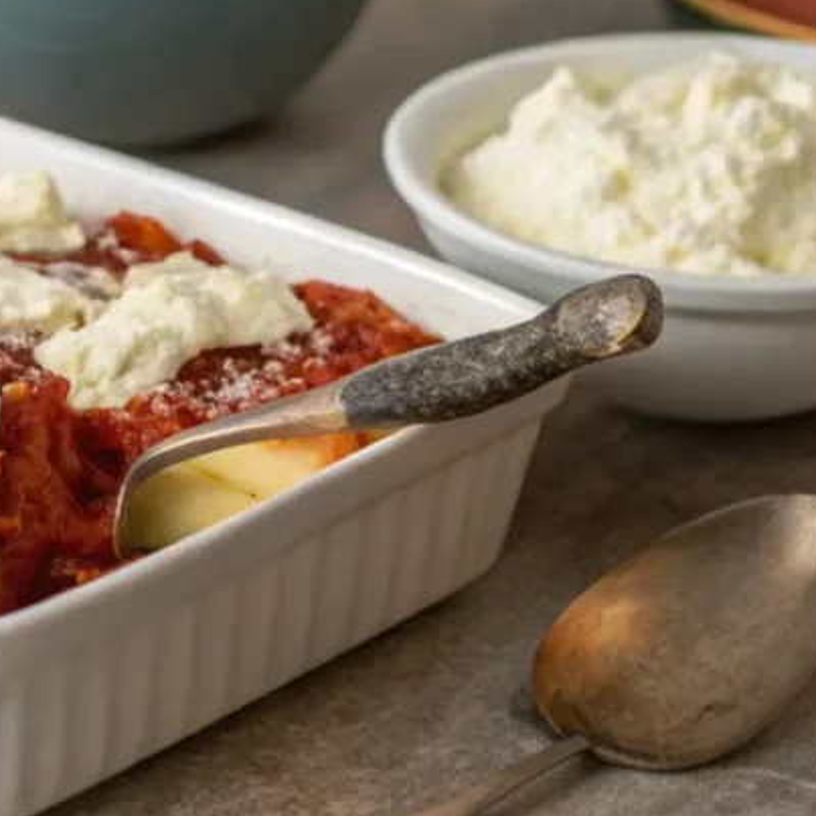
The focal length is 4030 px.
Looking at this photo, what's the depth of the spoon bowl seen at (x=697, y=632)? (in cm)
85.8 centimetres from the camera.
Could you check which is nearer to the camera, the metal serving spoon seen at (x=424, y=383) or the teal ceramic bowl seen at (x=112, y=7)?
That would be the metal serving spoon.
